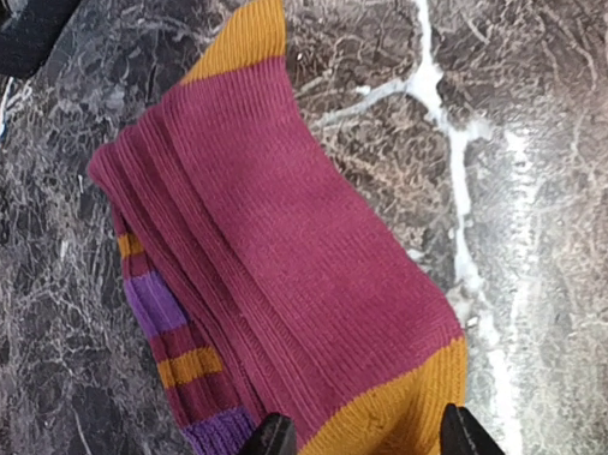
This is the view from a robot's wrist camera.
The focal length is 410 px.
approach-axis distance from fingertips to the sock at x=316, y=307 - 4.0cm.
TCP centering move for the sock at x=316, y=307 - Left by 1.6cm, up by 0.8cm.
